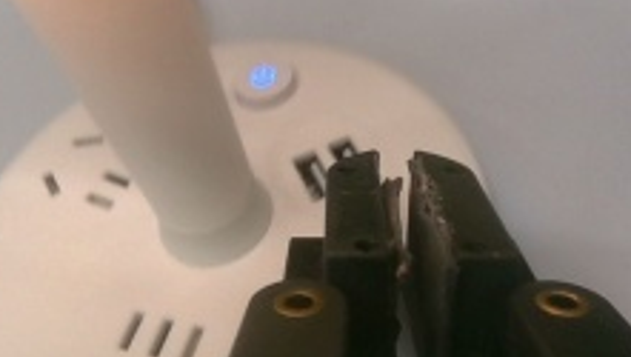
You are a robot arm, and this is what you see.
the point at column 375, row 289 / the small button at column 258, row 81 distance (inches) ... 3
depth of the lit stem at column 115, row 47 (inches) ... 3
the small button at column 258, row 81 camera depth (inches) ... 6
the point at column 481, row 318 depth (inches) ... 3
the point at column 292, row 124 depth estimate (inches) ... 6
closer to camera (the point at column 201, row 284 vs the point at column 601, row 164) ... point at column 201, row 284
